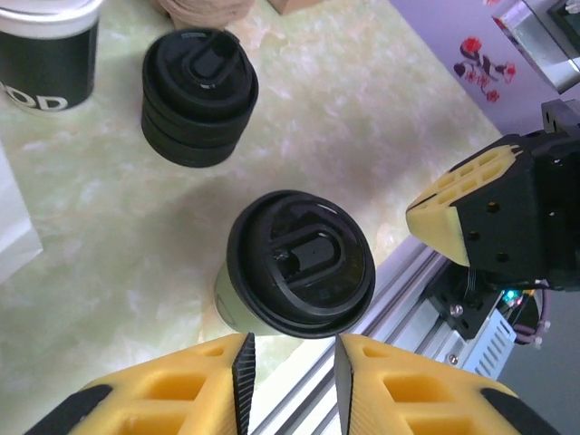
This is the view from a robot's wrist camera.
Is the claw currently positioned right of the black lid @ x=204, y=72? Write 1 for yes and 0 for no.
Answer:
1
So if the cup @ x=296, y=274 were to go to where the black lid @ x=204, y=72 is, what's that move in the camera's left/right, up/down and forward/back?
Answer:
67 mm left, 137 mm up, 77 mm forward
